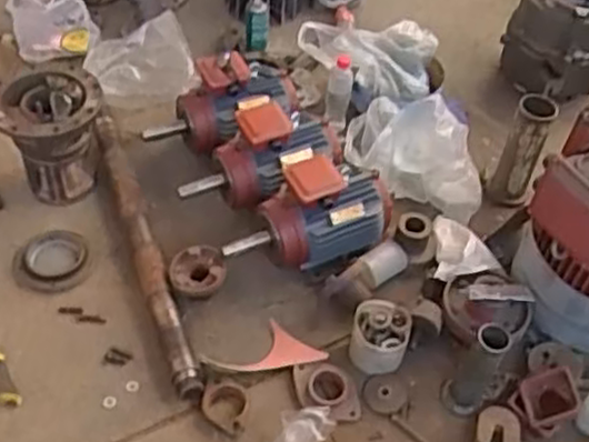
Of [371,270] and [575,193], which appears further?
[371,270]

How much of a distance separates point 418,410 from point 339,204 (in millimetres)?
448

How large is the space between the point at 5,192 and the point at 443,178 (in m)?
1.024

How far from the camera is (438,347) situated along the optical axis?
5.353ft

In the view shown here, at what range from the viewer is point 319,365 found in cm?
155.8

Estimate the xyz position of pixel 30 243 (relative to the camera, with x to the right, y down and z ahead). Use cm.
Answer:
(-57.0, 4.9, 174.3)

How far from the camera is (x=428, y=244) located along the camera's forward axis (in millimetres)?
1773

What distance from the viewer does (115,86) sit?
209.1 centimetres

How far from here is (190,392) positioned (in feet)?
4.996

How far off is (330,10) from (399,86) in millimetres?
464

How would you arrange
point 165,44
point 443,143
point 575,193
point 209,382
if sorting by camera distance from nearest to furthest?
point 575,193 < point 209,382 < point 443,143 < point 165,44

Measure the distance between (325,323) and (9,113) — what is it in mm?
772

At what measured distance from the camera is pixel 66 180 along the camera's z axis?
1.807 metres

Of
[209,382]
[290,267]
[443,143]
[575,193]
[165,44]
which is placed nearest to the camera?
[575,193]

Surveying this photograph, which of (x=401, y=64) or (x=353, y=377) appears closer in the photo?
(x=353, y=377)

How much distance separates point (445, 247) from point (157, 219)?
26.32 inches

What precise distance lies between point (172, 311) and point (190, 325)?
0.046 meters

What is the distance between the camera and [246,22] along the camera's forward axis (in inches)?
87.29

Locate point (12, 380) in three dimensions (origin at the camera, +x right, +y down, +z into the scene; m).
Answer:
(-0.536, 0.304, 1.536)

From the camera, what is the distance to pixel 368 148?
1.933 meters

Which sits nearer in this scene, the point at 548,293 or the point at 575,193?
the point at 575,193

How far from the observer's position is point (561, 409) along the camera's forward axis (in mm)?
1521

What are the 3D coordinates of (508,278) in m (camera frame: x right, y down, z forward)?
(0.449, 0.120, 1.646)
